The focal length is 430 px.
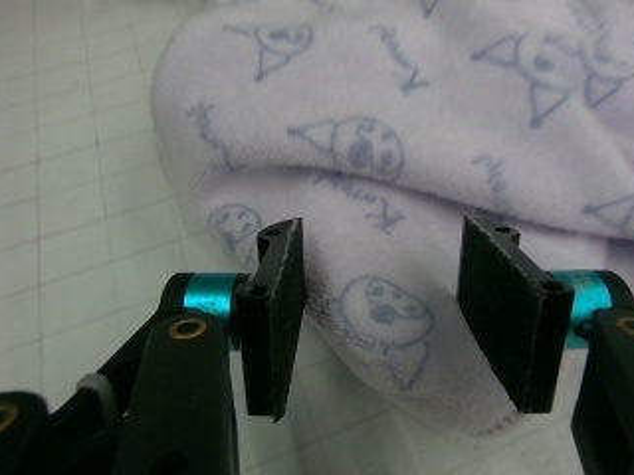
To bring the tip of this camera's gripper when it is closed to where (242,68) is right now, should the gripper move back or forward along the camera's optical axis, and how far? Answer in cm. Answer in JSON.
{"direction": "forward", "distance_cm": 2.2}

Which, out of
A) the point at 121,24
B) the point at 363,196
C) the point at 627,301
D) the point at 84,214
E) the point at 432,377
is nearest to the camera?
the point at 627,301

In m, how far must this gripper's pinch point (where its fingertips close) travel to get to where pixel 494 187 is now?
0.042

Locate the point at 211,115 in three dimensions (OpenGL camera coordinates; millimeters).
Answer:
(-30, 35, -124)

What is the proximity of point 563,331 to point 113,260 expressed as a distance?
13.6cm

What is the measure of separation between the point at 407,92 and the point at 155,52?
0.137m

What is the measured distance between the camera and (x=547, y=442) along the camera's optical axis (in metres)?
0.111

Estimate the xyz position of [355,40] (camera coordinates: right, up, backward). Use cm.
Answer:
(1.3, 6.5, -14.0)

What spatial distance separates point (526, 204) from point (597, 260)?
0.029m

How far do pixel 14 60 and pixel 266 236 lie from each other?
198 millimetres

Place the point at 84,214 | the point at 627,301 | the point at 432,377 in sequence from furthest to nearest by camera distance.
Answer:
the point at 84,214
the point at 432,377
the point at 627,301

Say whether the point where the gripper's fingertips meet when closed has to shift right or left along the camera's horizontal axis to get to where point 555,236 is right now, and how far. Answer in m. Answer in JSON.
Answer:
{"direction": "right", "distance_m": 0.059}

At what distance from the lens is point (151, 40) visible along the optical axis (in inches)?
8.42

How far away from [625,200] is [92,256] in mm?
178

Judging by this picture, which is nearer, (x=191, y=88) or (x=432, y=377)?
(x=432, y=377)

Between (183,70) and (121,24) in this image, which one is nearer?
(183,70)

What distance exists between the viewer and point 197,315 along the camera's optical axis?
73 millimetres

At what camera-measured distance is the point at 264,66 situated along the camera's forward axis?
13.4 centimetres

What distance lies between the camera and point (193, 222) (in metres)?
0.155

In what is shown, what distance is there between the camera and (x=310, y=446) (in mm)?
114

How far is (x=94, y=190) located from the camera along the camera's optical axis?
0.166m

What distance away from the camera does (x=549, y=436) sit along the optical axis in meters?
0.112

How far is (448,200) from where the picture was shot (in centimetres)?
13.1

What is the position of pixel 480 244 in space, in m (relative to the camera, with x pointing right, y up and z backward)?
(0.035, -0.002, -0.091)

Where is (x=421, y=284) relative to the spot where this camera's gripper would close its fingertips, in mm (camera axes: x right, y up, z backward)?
(13, -6, -1)

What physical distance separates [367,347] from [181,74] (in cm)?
10.0

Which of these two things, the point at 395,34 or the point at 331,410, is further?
the point at 395,34
